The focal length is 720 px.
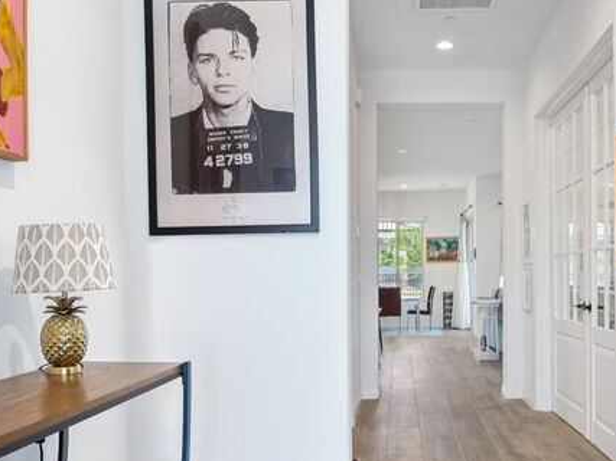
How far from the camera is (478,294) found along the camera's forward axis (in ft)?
35.7

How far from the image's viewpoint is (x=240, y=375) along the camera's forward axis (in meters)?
2.75

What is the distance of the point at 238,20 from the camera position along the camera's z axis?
2.81 m

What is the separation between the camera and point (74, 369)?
187 cm

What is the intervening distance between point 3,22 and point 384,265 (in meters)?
14.0

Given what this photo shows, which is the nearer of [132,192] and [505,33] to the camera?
[132,192]

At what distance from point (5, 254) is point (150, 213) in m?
0.87

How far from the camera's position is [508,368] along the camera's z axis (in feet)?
20.0

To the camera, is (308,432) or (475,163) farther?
(475,163)

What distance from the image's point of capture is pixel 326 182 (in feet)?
9.07

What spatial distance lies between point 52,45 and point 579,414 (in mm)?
3873

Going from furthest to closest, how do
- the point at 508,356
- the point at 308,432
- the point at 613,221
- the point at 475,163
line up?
1. the point at 475,163
2. the point at 508,356
3. the point at 613,221
4. the point at 308,432

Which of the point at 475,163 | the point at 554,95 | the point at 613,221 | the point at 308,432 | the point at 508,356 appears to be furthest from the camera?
the point at 475,163

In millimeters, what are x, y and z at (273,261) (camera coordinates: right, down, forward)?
(-120, 124, 2761)

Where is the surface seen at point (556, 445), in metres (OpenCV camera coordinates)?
(1.57, 1.37, 4.28)

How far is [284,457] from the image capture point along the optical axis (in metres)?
2.71

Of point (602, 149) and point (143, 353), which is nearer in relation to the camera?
point (143, 353)

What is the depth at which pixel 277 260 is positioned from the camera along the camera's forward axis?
2757mm

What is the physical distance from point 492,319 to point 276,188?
23.0ft

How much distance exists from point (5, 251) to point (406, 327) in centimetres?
1335

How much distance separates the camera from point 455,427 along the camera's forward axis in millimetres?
4953

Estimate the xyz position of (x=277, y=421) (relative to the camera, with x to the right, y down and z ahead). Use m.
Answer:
(-0.11, 0.73, 2.72)

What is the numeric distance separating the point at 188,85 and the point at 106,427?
4.23 feet
